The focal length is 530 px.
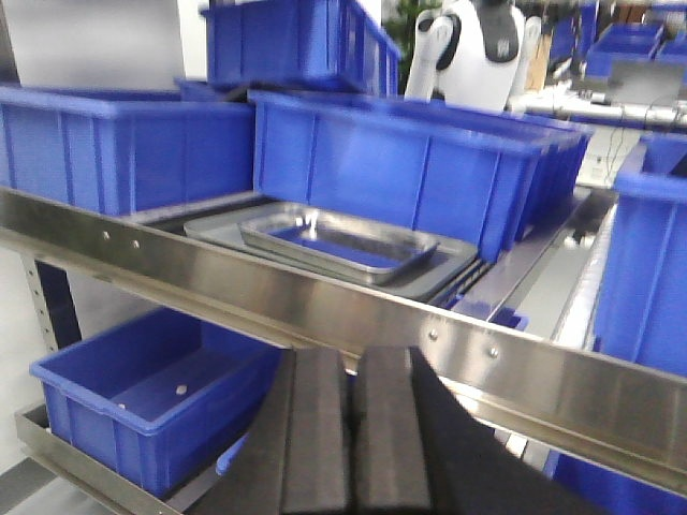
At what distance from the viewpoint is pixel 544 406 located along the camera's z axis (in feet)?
1.456

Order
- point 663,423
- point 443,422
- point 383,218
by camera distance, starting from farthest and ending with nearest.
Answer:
1. point 383,218
2. point 663,423
3. point 443,422

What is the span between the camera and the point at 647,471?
0.417 metres

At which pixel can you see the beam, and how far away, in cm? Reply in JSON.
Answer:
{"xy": [322, 305], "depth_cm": 56.4}

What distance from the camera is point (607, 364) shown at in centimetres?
41.6

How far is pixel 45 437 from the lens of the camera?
1041 mm

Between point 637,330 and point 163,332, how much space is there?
1060mm

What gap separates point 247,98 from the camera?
0.912 metres

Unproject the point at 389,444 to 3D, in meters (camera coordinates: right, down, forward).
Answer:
(0.008, 0.034, 0.088)

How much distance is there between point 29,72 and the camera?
1101 millimetres

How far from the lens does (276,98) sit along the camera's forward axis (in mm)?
849

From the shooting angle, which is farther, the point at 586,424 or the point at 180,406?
the point at 180,406

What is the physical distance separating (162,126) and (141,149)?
1.88 inches

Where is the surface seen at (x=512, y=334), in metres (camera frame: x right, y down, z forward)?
(0.144, 0.080, 0.454)

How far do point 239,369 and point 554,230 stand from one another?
0.605 metres

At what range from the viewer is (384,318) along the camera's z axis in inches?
20.89

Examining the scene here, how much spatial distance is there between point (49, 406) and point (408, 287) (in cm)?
82.6

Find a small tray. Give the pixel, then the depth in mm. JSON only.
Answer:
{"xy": [342, 246], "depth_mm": 775}

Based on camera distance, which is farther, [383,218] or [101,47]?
[101,47]
